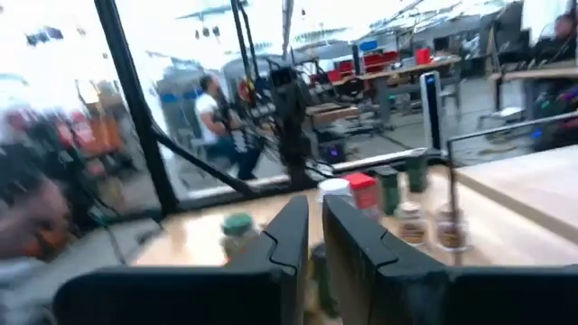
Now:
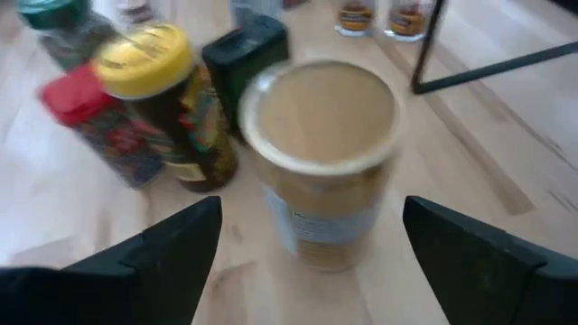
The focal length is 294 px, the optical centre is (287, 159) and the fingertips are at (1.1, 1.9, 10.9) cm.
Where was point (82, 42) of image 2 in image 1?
[244, 242]
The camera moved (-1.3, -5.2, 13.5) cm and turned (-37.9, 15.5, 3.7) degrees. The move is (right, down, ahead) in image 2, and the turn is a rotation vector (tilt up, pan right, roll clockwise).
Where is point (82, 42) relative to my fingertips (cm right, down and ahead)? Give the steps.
Match in image 1: (244, 242)
Lens distortion: small
With the camera's turn undone = (244, 242) rotated by (37.9, -15.5, -3.7) degrees = (150, 43)
Disparity in x = 150 − 82 = 68 px
Pixels from centre = 150 − 287 = -137 px
Depth = (focal length × move right − pixels from centre × move ahead) / disparity = (294 × (-1.3) − (-137) × 13.5) / 68 = (-382.2 − (-1849.5)) / 68 = 1467.3 / 68 = 21.6 cm
Right of the camera ≈ -15.2 cm
Down from the camera ≈ -8.7 cm
From the fingertips = (right, down, depth) − fingertips = (-15.2, -8.7, 21.6) − (1.1, 1.9, 10.9) = (-16.3, -10.6, 10.7) cm
Between the fingers? no
